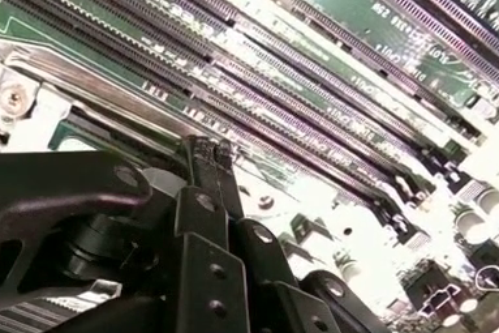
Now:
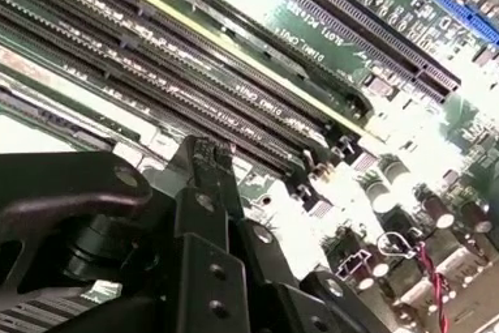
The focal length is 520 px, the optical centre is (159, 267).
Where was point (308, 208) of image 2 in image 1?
[403, 240]
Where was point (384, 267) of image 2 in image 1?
[474, 302]
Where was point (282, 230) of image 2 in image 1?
[359, 263]
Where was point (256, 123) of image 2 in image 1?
[346, 147]
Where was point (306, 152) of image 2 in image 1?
[399, 178]
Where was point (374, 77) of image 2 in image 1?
[478, 98]
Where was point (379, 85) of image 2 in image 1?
[483, 107]
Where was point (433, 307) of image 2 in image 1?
out of view
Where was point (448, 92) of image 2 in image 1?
out of view
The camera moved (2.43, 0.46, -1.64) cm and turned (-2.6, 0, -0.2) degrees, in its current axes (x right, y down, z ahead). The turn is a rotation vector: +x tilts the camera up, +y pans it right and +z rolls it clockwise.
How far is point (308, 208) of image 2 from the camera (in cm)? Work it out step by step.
Same point in image 1: (403, 240)
Lens distortion: small
With the camera's turn undone = (403, 240) rotated by (2.6, 0, 0.2) degrees = (404, 217)
Disparity in x = 404 − 308 = 96 px
Pixels from centre = 404 − 159 = 245 px
Depth = (focal length × move right − pixels from centre × move ahead) ÷ disparity = (520 × 2.43 − 245 × (-1.64)) ÷ 96 = (1263.6 − (-401.8)) ÷ 96 = 1665.4 ÷ 96 = 17.3 cm
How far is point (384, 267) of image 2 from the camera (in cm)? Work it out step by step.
Same point in image 1: (474, 302)
Lens distortion: small
With the camera's turn undone = (474, 302) rotated by (2.6, 0, 0.2) degrees = (473, 279)
Disparity in x = 473 − 384 = 89 px
Pixels from centre = 473 − 159 = 314 px
Depth = (focal length × move right − pixels from centre × move ahead) ÷ disparity = (520 × 2.43 − 314 × (-1.64)) ÷ 89 = (1263.6 − (-514.96)) ÷ 89 = 1778.56 ÷ 89 = 20.0 cm
